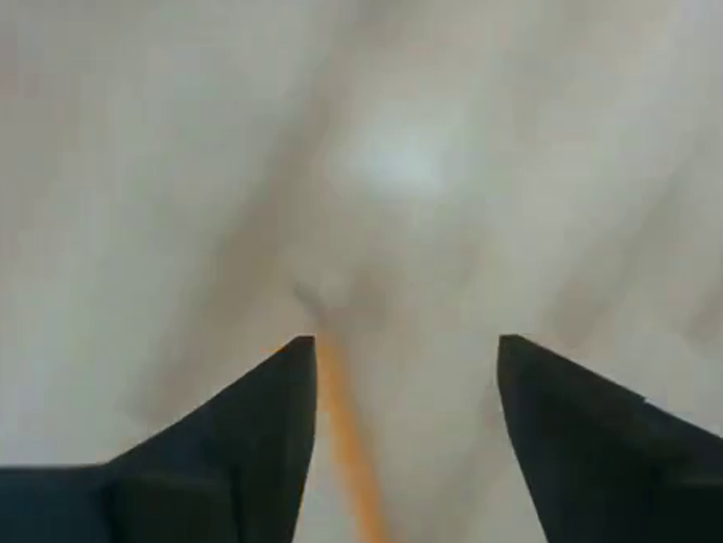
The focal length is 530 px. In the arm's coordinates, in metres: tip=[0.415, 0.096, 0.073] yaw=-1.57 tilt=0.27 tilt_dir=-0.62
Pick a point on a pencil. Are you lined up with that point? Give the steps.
Pencil: pixel (355, 456)
Spot straight below the gripper: (362, 301)
Error right in the image: about -0.002 m
Error up in the image: about -0.055 m
Image right, in the arm's axes = (cos(yaw), sin(yaw)) = (cos(-1.57), sin(-1.57)) = (0.001, -1.000)
Image up, in the arm's axes = (-sin(yaw), cos(yaw)) = (1.000, 0.001)
Move = error right * image right + error up * image up = -0.002 * (0.001, -1.000) + (-0.055) * (1.000, 0.001) = (-0.055, 0.002) m
Goal = tip + move = (0.415, 0.096) + (-0.055, 0.002) = (0.360, 0.098) m
Length of the move = sqrt((-0.055)^2 + 0.002^2) = 0.055 m
Lined up (within 0.02 m)? 0.055 >= 0.02, so no
